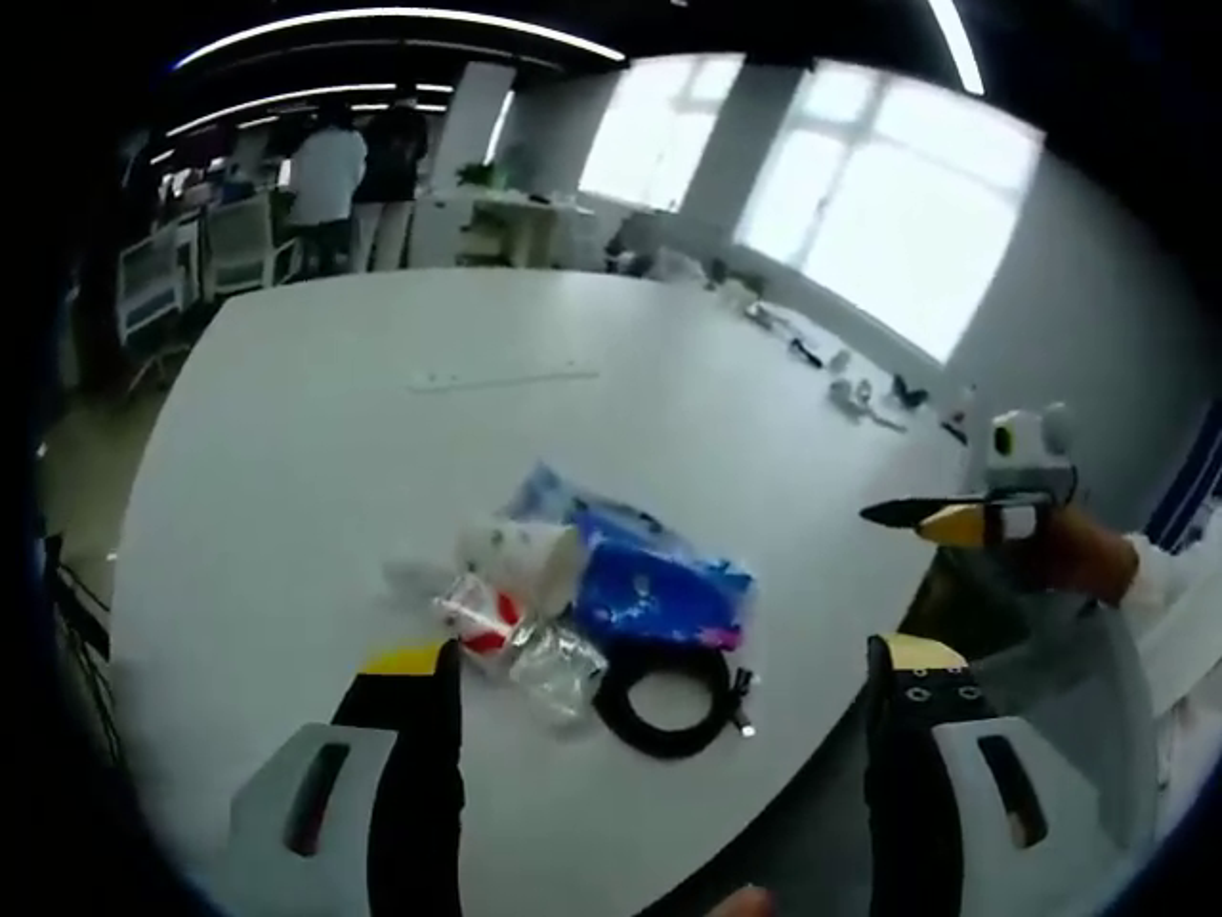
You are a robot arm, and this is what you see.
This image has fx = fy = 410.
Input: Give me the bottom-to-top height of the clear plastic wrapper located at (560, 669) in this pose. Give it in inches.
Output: Roughly 1.9 in.
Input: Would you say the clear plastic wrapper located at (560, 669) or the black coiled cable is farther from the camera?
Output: The black coiled cable.
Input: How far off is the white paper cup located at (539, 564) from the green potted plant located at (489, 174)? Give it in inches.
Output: Roughly 142.4 in.
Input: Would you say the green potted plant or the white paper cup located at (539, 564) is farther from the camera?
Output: The green potted plant.
